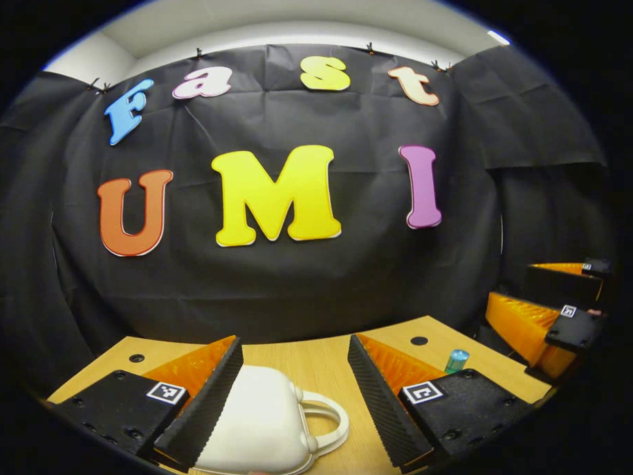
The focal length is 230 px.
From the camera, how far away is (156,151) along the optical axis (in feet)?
1.583

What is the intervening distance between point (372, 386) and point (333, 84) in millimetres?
810

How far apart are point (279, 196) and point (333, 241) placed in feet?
0.624

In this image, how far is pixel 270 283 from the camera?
1.743 feet

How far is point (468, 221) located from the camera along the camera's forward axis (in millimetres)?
644

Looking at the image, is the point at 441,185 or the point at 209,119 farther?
the point at 441,185

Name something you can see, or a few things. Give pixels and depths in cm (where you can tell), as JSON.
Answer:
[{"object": "light wooden table", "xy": [316, 363], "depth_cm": 44.7}, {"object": "black cloth wall", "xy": [304, 282], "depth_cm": 54.6}, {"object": "bright light", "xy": [498, 37]}]

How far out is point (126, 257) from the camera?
46.3 centimetres

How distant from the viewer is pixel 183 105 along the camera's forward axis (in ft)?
1.591

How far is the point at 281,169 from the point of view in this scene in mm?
543

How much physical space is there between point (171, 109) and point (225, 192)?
1.369 ft

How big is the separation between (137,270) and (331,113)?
2.539 ft

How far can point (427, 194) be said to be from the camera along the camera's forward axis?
0.610 m

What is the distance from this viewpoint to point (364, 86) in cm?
57.4

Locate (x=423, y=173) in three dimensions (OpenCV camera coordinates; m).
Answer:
(0.336, -0.228, 0.607)

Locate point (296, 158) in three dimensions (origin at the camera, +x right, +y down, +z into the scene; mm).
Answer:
(-50, -238, 545)

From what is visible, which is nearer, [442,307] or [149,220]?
[149,220]
